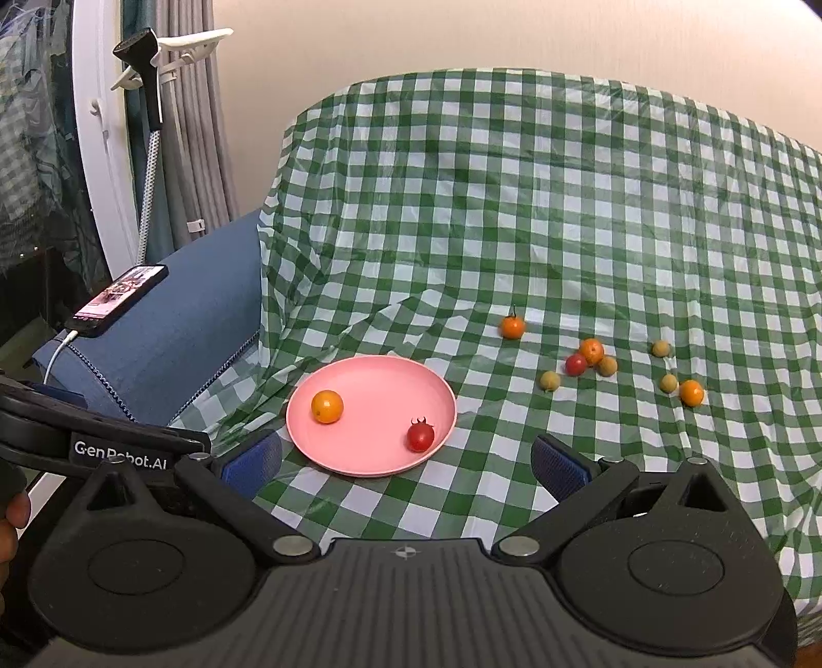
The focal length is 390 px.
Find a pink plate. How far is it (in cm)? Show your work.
Position in the image: (384, 390)
Endpoints: (286, 416), (455, 416)
Size in the image = 455 - 286 = 169 px
True size ≈ 19.7 cm
Depth = focal length × true size / size in the image = 390 × 19.7 / 169 = 45.5 cm
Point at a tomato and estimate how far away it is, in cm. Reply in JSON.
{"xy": [421, 432], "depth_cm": 40.8}
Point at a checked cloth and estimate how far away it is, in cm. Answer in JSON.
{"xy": [426, 205], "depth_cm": 69.6}
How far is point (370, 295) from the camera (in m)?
0.674
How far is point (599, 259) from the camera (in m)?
0.610
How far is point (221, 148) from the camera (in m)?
0.965
